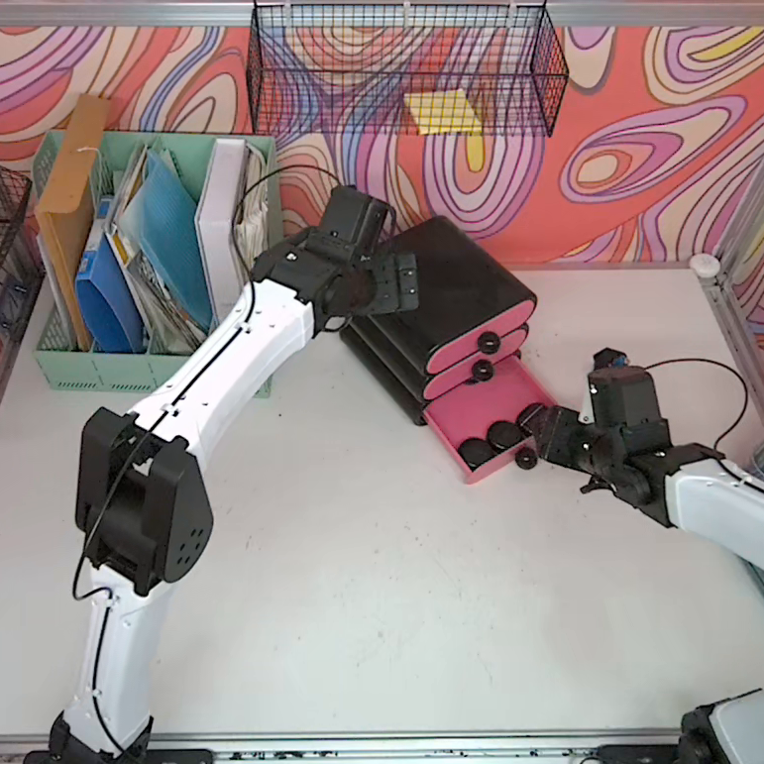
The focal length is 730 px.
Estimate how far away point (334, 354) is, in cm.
111.3
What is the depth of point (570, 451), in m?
0.835
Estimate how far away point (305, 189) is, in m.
1.156
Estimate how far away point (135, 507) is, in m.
0.558
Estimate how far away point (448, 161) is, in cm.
111.7
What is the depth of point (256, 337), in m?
0.600
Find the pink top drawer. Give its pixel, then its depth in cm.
(489, 340), 92.9 cm
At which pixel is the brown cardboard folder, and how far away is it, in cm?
(66, 221), 82.3 cm
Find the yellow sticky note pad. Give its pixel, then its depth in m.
(446, 111), 0.930 m
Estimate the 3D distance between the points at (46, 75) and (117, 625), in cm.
75.0
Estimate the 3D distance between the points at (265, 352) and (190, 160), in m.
0.539
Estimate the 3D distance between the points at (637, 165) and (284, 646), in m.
0.858
